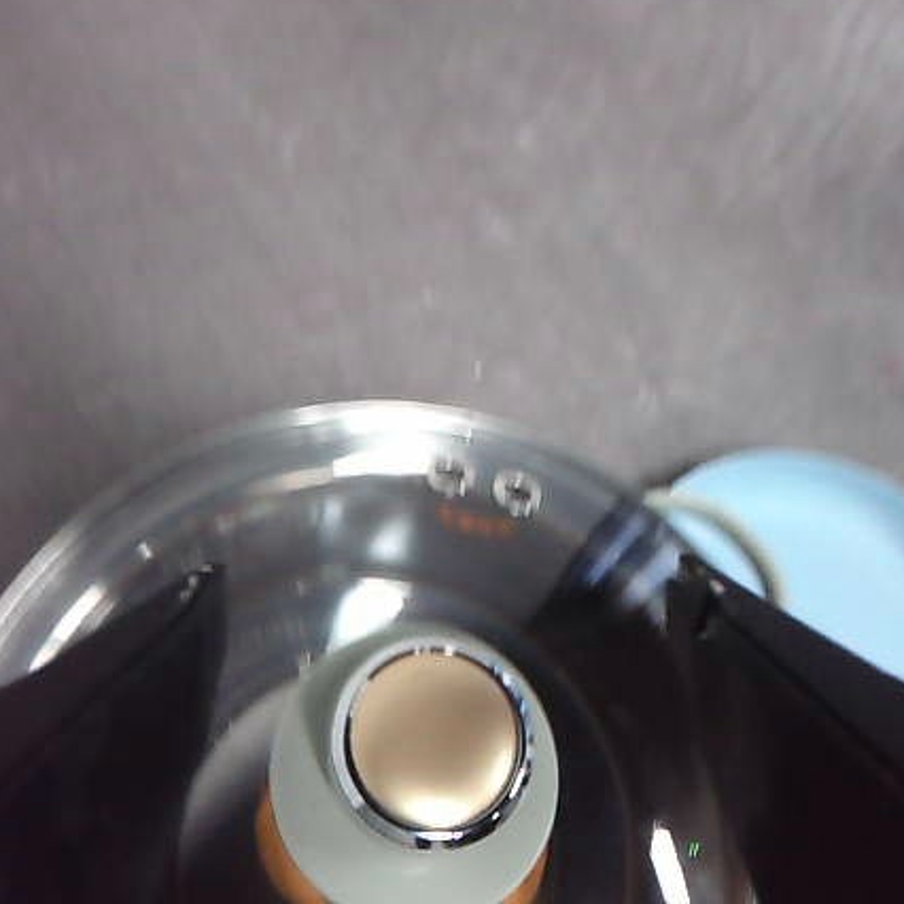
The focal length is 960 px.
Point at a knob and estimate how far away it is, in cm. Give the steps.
Pixel: (436, 741)
Edges: (364, 687), (503, 795)
Size in pixels = √((503 - 364)² + (795 - 687)²) = 176 px
True size ≈ 3.8 cm
Distance = focal length × true size / size in pixels = 960 × 3.8 / 176 = 20.7 cm
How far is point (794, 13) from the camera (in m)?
0.745
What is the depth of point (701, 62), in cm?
69.0
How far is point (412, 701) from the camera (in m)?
0.216
